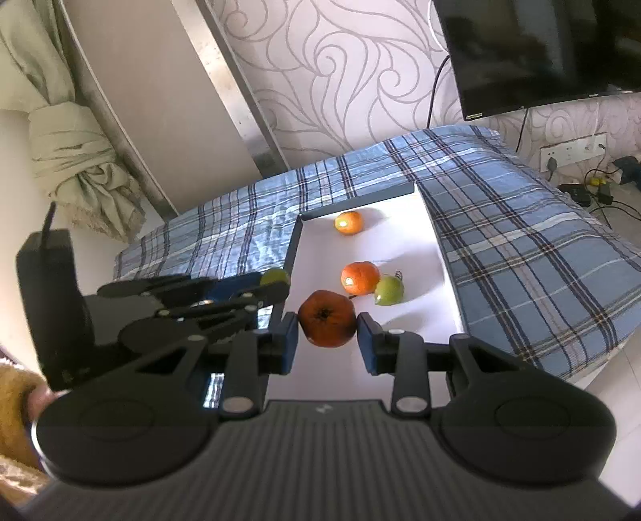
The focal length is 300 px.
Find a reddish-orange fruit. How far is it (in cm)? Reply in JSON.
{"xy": [327, 319], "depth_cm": 13.5}
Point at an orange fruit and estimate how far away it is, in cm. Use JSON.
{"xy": [349, 223], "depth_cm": 39.0}
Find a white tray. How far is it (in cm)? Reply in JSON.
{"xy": [401, 209], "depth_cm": 38.7}
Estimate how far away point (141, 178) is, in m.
0.685
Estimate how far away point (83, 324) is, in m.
0.110
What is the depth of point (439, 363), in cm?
8.5
